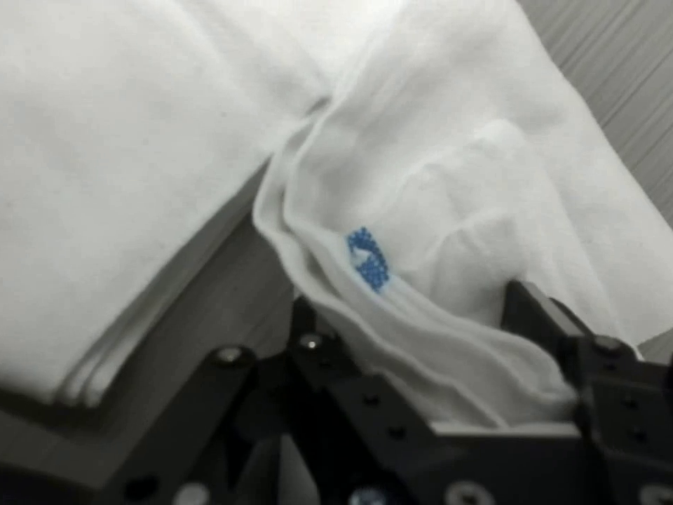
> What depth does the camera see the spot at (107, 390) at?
Maybe 17.3 centimetres.
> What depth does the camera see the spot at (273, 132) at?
Maybe 14.9 centimetres.
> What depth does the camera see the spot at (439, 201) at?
Maybe 15.6 centimetres.
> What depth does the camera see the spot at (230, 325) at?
Maybe 17.4 centimetres.
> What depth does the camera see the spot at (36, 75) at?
Maybe 13.5 centimetres.
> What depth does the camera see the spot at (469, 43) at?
Maybe 15.1 centimetres.
